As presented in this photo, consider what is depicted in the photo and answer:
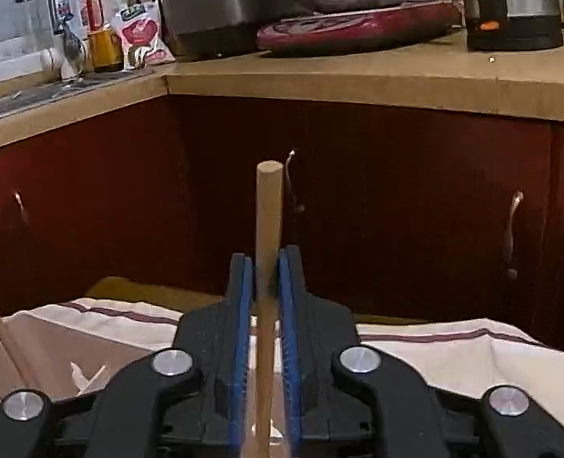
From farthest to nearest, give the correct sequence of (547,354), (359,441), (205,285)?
1. (205,285)
2. (547,354)
3. (359,441)

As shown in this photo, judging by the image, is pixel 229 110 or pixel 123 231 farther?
pixel 123 231

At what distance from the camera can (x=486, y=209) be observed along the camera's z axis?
0.511 meters

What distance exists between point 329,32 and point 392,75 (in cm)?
24.1

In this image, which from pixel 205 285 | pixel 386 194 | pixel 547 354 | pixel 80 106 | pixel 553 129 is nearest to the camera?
pixel 547 354

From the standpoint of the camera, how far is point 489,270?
539 millimetres

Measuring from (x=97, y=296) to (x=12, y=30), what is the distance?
116.7 cm

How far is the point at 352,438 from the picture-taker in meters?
0.067

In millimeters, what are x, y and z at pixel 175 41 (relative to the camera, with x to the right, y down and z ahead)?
(-254, -439, 1059)

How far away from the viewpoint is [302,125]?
0.685 metres

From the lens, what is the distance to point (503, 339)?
0.401 meters

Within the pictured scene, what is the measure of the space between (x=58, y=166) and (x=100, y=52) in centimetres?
51.8

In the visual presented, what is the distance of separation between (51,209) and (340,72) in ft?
1.845

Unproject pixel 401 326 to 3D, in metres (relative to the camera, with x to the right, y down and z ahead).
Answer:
(0.116, 0.098, 0.458)

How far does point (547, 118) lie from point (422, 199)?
0.649 feet

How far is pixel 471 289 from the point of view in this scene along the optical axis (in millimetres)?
569

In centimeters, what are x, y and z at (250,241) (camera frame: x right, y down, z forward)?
(-6.0, 2.4, 92.1)

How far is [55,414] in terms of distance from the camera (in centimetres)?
6.6

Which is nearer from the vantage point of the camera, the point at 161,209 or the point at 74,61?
the point at 161,209

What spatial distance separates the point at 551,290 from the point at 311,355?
512 mm

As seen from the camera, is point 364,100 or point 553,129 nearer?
point 553,129

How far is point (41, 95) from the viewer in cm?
94.0

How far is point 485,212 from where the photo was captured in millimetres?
513
